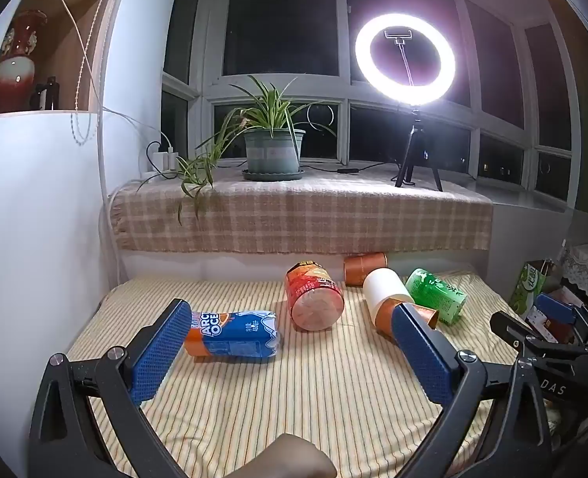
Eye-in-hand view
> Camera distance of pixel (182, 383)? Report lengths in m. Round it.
0.25
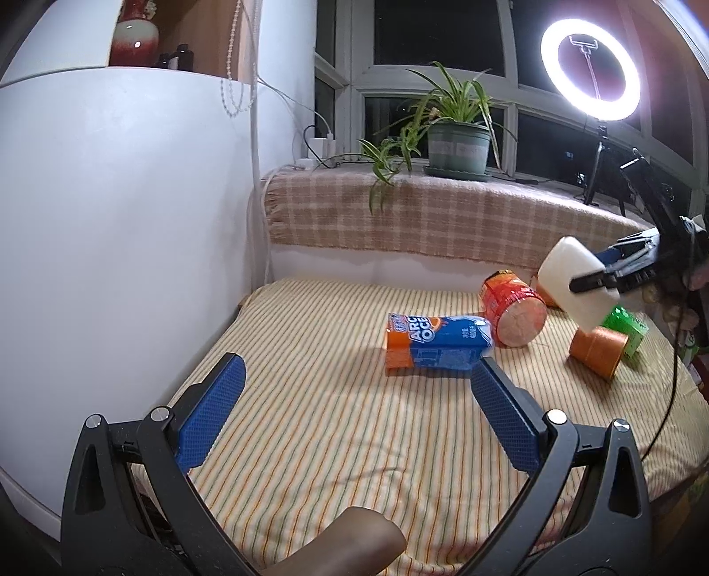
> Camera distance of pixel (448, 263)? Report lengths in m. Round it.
0.48
